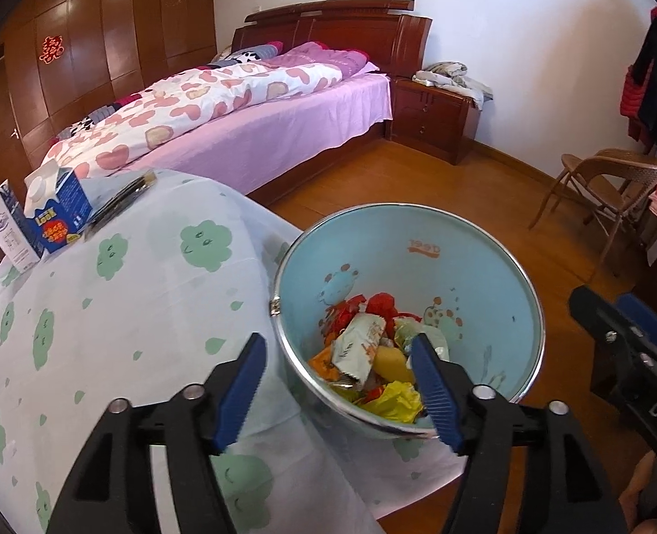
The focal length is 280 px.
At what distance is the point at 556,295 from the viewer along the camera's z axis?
87.5cm

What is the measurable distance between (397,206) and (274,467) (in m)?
0.248

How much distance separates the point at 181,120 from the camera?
0.797 metres

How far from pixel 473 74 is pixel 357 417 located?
2.088 m

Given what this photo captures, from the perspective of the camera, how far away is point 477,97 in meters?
1.257

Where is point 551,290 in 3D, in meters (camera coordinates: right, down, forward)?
(0.943, 0.098, 0.895)

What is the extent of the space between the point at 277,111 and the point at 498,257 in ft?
3.534

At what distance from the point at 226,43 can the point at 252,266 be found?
3.777m

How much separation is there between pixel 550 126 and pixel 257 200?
6.235ft

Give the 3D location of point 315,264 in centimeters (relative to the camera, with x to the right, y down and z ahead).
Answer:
(-1.3, -0.2, 26.9)

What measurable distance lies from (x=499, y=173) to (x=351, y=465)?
189.8 centimetres

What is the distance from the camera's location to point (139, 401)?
127 mm

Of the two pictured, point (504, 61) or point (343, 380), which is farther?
point (504, 61)

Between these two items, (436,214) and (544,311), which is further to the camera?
(544,311)

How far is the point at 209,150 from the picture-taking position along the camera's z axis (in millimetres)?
858

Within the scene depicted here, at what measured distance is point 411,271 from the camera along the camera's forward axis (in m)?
0.320

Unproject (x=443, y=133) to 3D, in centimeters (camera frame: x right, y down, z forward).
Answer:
(70.4, -83.4, 147.4)

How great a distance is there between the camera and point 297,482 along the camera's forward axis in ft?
0.398

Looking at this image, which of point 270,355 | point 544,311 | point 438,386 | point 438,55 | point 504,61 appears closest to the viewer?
point 438,386

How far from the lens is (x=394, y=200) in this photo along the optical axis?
1.294m

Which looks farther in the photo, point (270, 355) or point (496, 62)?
point (496, 62)

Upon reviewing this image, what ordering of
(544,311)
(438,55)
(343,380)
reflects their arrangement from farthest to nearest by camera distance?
1. (438,55)
2. (544,311)
3. (343,380)

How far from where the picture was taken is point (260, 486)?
0.107 m
